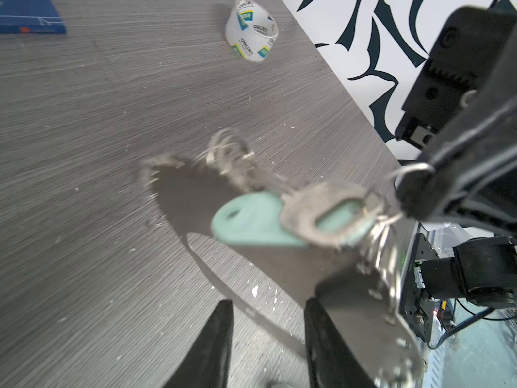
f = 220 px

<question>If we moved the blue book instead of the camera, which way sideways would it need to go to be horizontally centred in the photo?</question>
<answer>right</answer>
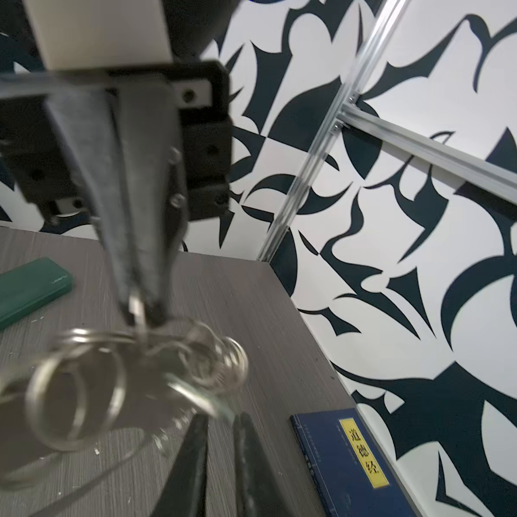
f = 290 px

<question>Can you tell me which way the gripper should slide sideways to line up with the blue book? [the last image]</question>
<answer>right</answer>
